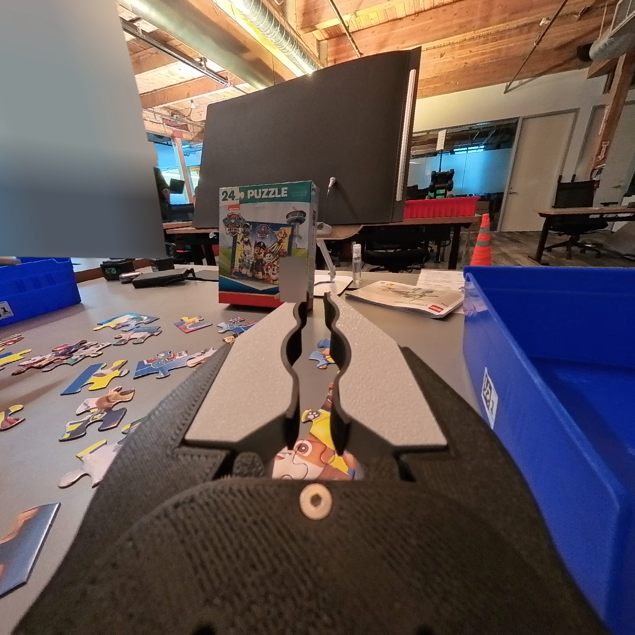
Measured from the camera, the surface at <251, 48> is 3.62 m away.
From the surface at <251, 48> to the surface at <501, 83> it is 4.56 m.
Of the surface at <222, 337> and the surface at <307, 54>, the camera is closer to the surface at <222, 337>.
